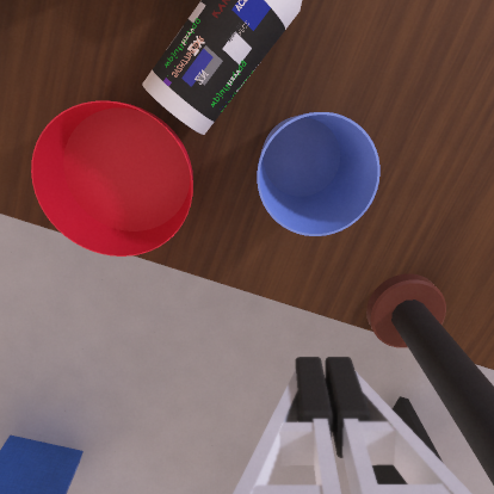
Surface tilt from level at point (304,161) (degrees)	0 deg
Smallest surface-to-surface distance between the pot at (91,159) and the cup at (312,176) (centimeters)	6.0 centimeters
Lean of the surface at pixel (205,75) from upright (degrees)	79 deg
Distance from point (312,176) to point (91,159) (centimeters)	22.0 centimeters
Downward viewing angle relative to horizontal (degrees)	70 deg
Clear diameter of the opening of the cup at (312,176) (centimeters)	9.6 centimeters
